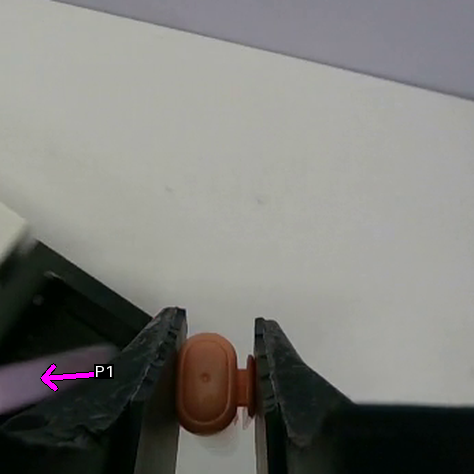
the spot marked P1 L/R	Left
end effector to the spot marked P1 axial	4.7cm
